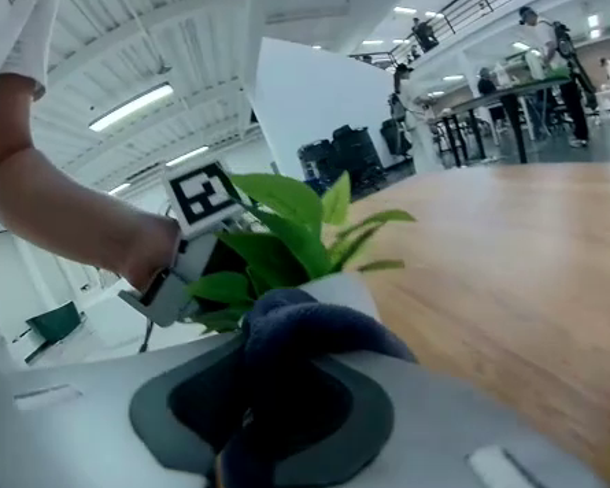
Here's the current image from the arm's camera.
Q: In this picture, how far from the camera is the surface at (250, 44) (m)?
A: 1.82 m
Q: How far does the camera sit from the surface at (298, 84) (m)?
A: 3.19 m
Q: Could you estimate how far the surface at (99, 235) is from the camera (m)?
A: 0.14 m
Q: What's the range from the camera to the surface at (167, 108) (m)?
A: 2.63 m
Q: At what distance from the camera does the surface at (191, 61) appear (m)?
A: 1.87 m
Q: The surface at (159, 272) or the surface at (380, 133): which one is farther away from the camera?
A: the surface at (380, 133)
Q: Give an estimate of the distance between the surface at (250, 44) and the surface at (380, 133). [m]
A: 3.27 m
